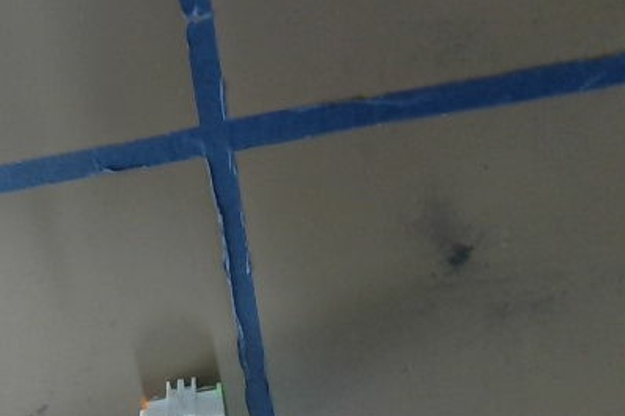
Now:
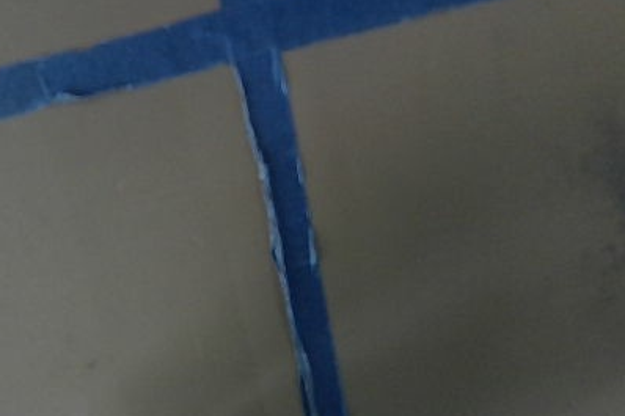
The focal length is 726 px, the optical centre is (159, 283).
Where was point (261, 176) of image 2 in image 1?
[219, 221]
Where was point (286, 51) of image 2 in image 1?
[237, 150]
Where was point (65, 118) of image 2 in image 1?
[106, 181]
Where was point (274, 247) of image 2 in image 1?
[224, 262]
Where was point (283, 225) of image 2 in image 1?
[230, 250]
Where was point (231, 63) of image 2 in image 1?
[204, 156]
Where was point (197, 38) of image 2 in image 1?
[184, 141]
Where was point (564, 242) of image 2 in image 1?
[403, 271]
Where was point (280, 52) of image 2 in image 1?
[233, 151]
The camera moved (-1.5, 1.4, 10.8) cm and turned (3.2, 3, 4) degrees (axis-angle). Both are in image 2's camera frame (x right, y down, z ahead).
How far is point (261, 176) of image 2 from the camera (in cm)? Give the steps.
Same point in image 1: (219, 221)
Lens distortion: small
Corrected for the turn = (219, 221) rotated by (-3.2, -3, -4) degrees = (178, 259)
Parallax in x = 178 − 261 = -83 px
Pixels from centre = 178 − 159 = 19 px
Depth = (focal length × move right − pixels from centre × move ahead) ÷ parallax = (726 × (-1.5) − 19 × 10.8) ÷ (-83) = (-1089 − 205.2) ÷ (-83) = -1294.2 ÷ (-83) = 15.6 cm
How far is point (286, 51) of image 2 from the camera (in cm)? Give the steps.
Same point in image 1: (237, 150)
Lens distortion: small
Corrected for the turn = (237, 150) rotated by (-3.2, -3, -4) degrees = (190, 188)
Parallax in y = 188 − 51 = 137 px
Pixels from centre = 188 − 283 = -95 px
Depth = (focal length × move down − pixels from centre × move ahead) ÷ parallax = (726 × 1.4 − (-95) × 10.8) ÷ 137 = (1016.4 − (-1026)) ÷ 137 = 2042.4 ÷ 137 = 14.9 cm
